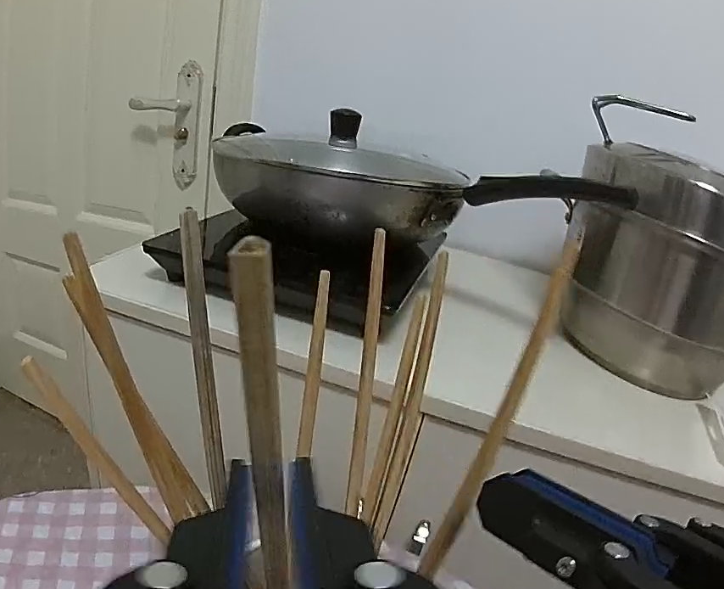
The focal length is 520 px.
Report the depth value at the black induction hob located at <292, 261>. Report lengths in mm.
484 millimeters
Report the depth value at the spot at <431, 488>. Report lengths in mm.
404 millimeters
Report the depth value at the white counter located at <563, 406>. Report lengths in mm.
397 millimeters
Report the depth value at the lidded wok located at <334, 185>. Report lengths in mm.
441 millimeters
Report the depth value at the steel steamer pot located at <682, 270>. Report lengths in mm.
395 millimeters
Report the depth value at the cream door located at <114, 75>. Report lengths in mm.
817 millimeters
